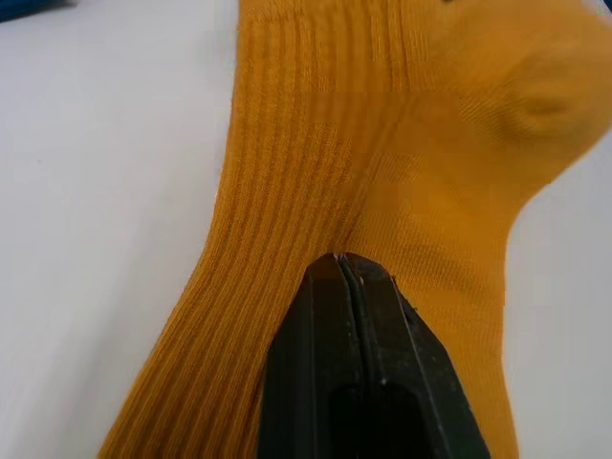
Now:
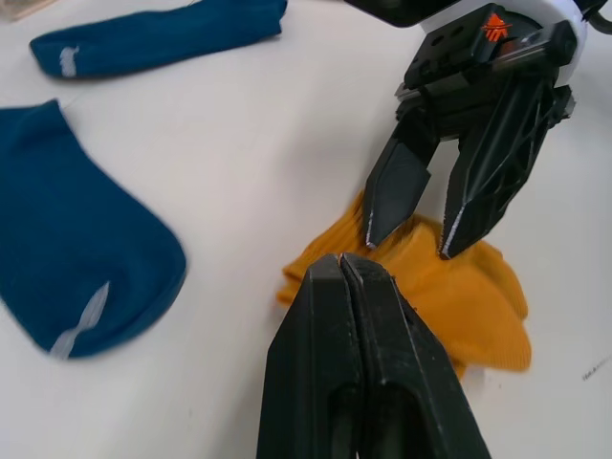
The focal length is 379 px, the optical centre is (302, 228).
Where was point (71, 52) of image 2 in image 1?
out of view
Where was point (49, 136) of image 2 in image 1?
out of view
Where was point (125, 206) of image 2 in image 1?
out of view
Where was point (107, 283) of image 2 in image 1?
out of view
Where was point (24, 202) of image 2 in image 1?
out of view
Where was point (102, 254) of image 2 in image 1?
out of view
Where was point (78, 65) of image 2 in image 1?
out of view
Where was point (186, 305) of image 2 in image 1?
out of view
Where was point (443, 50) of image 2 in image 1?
out of view
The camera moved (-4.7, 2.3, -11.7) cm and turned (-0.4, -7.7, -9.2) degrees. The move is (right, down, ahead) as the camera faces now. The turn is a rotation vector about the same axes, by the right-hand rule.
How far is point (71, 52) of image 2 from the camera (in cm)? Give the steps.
In image 1: out of view, so can't triangulate
Estimated depth ≈ 27.6 cm
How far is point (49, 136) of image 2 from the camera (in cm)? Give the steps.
In image 1: out of view, so can't triangulate
Estimated depth ≈ 23.8 cm
